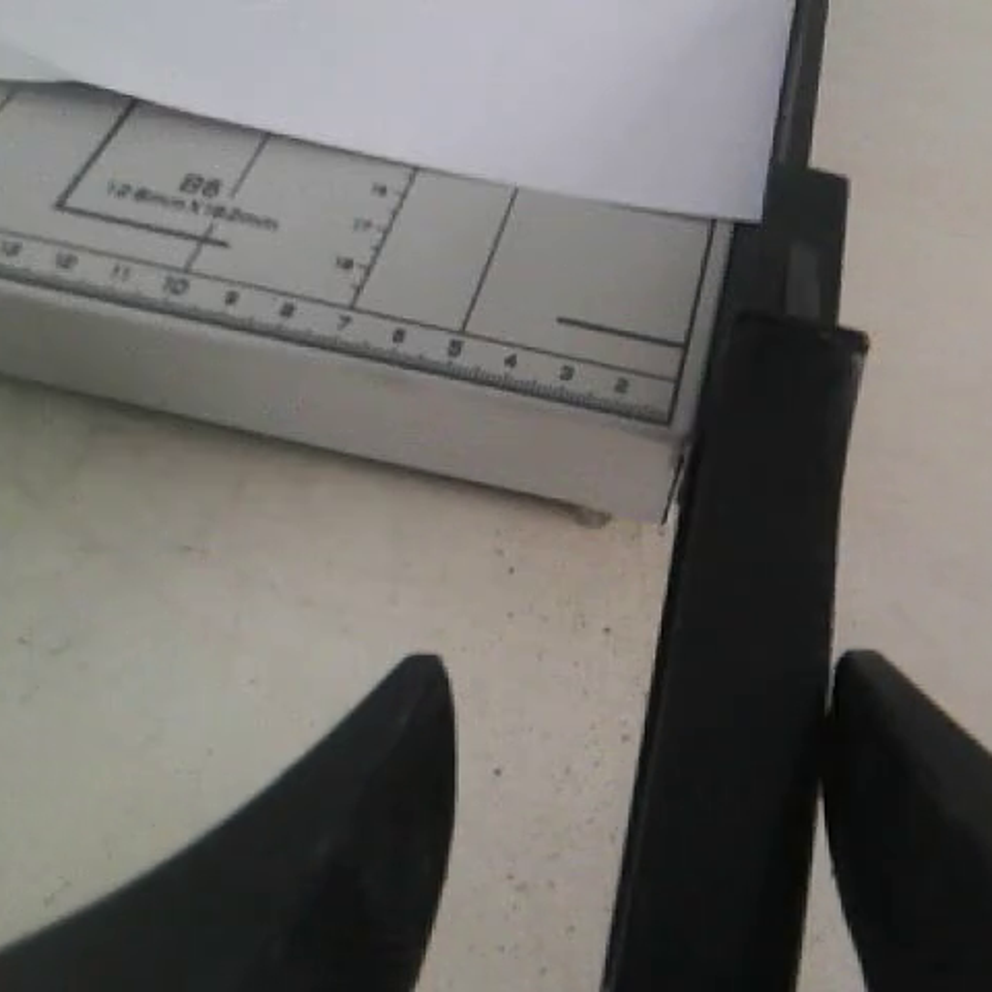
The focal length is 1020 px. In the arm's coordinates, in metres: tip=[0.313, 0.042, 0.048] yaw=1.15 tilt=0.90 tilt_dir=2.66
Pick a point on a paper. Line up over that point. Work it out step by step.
Paper: pixel (621, 102)
Going straight down, the gripper lands at: (644, 723)
Gap right in the image ≈ -0.003 m
Gap up in the image ≈ 0.144 m
Image right, in the arm's axes = (cos(yaw), sin(yaw)) = (cos(1.15), sin(1.15)) = (0.408, 0.913)
Image up, in the arm's axes = (-sin(yaw), cos(yaw)) = (-0.913, 0.408)
Move = gap right · image right + gap up · image up = -0.003 · (0.408, 0.913) + 0.144 · (-0.913, 0.408) = (-0.133, 0.056) m
New position = tip + move = (0.313, 0.042) + (-0.133, 0.056) = (0.180, 0.098) m
Length of the move = √((-0.133)² + 0.056²) = 0.144 m
Lined up to begin with (within 0.02 m)? 0.144 ≥ 0.02, so no
